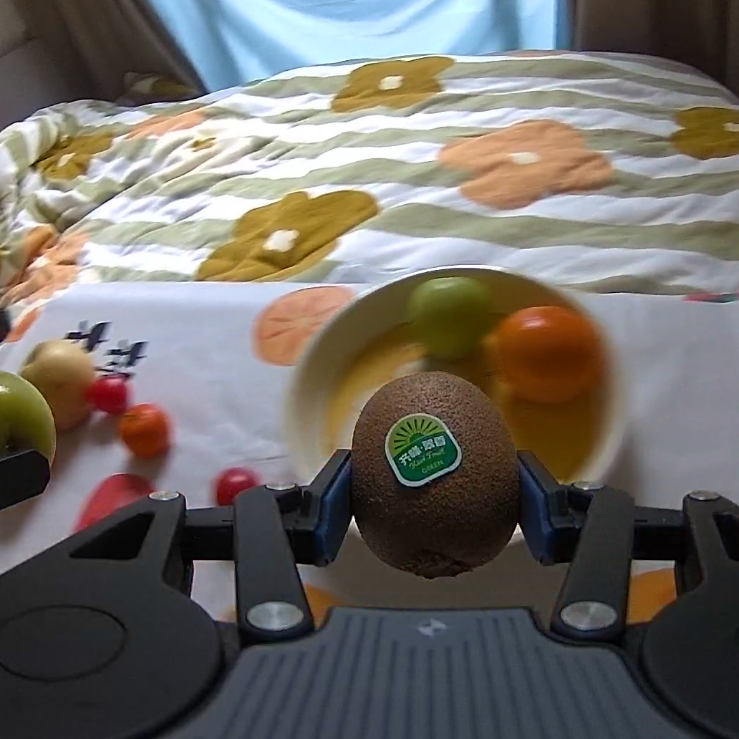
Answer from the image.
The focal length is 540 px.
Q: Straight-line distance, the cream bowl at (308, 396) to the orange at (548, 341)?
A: It comes to 5.8 inches.
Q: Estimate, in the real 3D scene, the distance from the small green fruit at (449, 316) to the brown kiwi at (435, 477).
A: About 8.3 inches apart.
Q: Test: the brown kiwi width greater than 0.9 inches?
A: Yes
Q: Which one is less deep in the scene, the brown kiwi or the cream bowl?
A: Should be the brown kiwi.
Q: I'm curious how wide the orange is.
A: Best guess: 2.5 inches.
